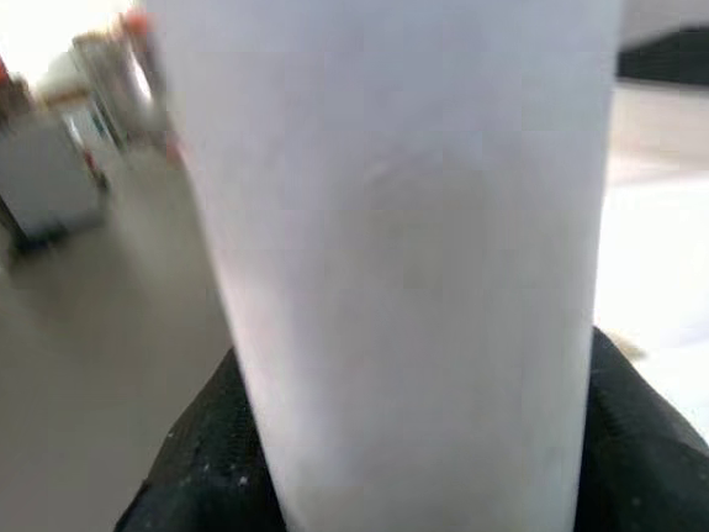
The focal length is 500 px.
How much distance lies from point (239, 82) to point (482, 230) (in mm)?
25

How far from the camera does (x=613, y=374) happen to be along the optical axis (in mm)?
64

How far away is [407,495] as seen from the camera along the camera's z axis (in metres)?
0.054

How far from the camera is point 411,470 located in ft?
0.172

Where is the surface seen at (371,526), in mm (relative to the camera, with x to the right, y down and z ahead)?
(2, 29, 57)

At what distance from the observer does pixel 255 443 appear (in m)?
0.059

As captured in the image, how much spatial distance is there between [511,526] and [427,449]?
16mm

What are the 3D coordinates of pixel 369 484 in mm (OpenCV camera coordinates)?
(2, 23, 53)

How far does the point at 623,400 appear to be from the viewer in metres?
0.060

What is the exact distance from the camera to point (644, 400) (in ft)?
0.199

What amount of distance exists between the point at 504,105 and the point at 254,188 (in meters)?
0.023

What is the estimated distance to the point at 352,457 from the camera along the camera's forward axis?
2.04 inches

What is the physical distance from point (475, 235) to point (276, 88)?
21 millimetres

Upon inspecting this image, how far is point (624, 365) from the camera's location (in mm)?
67

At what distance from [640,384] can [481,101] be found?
0.147 ft

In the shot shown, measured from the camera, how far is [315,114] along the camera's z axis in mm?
42

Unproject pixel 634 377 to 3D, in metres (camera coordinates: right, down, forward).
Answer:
(0.037, 0.015, 0.065)
